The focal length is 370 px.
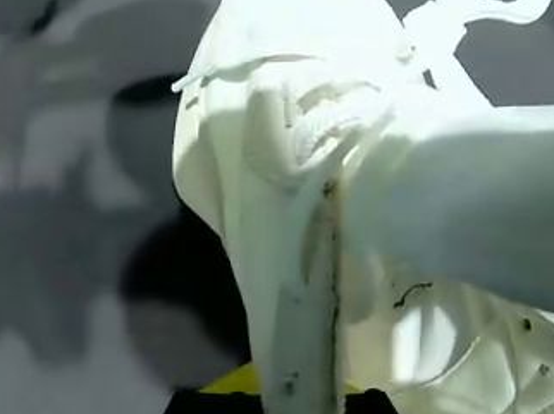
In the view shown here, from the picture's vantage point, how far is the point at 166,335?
17.6cm

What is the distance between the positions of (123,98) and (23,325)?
150mm

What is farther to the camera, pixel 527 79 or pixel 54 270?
pixel 527 79

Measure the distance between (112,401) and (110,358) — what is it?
0.03m

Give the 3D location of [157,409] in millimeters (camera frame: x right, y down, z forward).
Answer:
(-67, 110, 170)

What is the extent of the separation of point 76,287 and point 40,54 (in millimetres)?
164

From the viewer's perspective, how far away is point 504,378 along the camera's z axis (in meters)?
0.17

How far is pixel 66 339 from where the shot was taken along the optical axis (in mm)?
174

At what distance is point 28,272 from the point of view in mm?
180

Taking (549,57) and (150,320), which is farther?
(549,57)

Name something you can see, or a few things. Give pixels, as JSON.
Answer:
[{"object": "shoe", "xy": [482, 194]}]

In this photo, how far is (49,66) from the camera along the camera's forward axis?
0.20m

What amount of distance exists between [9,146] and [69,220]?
0.250 ft

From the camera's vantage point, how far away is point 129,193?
187 millimetres

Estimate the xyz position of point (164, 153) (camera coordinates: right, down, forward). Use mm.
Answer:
(-61, -29, 191)

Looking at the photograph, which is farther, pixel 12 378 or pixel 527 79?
pixel 527 79

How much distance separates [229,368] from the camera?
174mm

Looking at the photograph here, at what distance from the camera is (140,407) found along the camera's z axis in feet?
0.56
